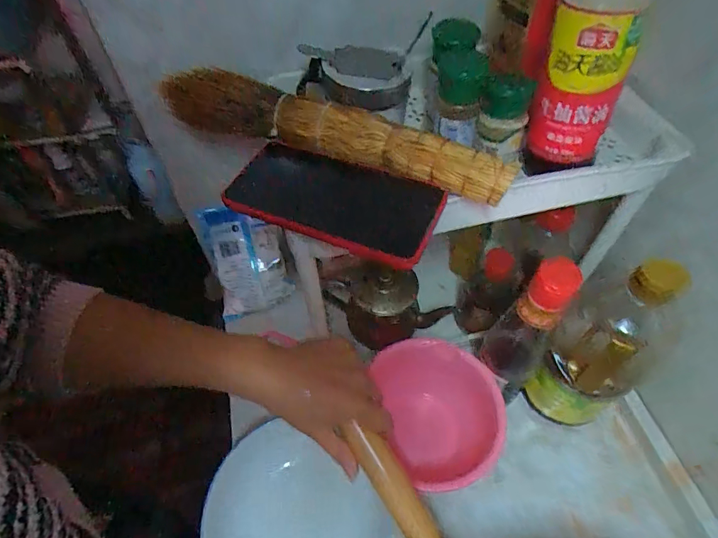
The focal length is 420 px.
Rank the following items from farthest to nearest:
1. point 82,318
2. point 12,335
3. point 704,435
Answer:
point 704,435, point 82,318, point 12,335

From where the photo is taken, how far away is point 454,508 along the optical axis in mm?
491

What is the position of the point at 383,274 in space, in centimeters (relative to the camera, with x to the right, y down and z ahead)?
(2.9, 0.6, 49.8)

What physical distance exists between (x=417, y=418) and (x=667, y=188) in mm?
390

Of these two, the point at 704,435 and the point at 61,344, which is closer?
the point at 61,344

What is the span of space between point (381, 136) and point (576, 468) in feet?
1.466

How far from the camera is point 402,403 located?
560 mm

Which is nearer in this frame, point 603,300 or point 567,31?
point 567,31

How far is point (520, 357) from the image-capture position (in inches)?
19.06

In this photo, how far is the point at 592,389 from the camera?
17.13 inches

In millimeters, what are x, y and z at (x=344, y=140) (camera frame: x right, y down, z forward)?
(-12, -100, 324)

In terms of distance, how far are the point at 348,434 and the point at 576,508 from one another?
1.011ft

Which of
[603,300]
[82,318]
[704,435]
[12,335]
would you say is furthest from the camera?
[704,435]

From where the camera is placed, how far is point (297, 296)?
2.061 ft

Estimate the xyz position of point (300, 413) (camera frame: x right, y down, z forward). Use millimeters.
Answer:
(-47, 116, 339)

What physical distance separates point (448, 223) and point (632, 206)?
0.704 ft

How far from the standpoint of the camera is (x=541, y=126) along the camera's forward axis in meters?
0.353

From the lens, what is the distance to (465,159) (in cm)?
29.7

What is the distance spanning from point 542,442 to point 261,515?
0.333m

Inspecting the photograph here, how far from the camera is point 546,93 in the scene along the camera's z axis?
13.32 inches

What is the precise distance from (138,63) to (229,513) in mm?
452

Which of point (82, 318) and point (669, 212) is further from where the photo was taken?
point (669, 212)

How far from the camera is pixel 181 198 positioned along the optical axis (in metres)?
0.529
